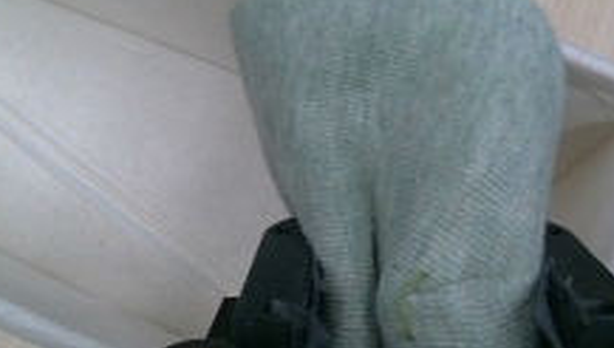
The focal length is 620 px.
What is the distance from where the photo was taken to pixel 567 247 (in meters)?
0.091

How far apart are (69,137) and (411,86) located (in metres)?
0.190

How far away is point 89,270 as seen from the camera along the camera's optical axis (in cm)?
22.9

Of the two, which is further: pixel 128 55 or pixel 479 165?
pixel 128 55

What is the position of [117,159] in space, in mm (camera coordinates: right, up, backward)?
(-71, 5, -241)

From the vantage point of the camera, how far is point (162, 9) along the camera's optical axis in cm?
22.2

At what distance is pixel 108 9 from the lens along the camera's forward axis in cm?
24.6

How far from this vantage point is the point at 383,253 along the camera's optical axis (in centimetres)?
8.7

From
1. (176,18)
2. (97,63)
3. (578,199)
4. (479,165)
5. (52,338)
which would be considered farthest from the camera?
(97,63)

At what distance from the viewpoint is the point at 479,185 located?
81 mm

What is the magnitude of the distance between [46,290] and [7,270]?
0.055ft

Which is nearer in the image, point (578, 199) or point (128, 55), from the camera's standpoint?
point (578, 199)

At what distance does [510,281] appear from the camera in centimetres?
8.1

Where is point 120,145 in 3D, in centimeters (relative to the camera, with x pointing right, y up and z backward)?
(-7.0, 1.0, -24.3)

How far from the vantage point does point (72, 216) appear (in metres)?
0.236

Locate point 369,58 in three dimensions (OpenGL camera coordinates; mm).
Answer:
(9, 16, -89)

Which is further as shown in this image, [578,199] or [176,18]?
[176,18]

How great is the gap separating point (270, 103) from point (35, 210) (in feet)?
0.569

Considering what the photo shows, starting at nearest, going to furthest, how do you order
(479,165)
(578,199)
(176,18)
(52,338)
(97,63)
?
(479,165)
(52,338)
(578,199)
(176,18)
(97,63)

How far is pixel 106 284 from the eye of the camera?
22.7cm

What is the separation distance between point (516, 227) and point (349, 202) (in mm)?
24
